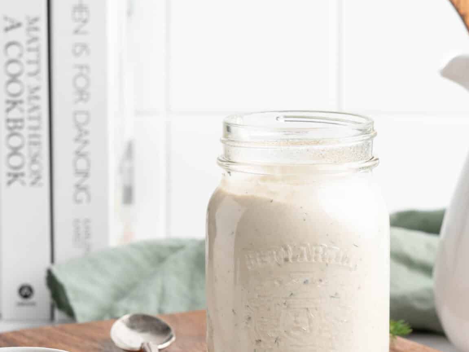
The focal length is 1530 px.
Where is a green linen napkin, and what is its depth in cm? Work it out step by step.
Position in the image: (187, 271)
Endpoints: (50, 285), (433, 260)
Span in the image = √((433 - 50)² + (285 - 260)²) = 384 px
Real span ≈ 21.6 cm
Distance from the camera = focal length × real span / span in the image = 1530 × 21.6 / 384 = 86.1 cm
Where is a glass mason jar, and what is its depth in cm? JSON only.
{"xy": [298, 269], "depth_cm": 60.8}
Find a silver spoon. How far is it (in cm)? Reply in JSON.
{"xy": [150, 346], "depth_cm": 69.3}
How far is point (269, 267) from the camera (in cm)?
60.8
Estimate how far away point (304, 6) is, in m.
1.006
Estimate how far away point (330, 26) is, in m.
1.010
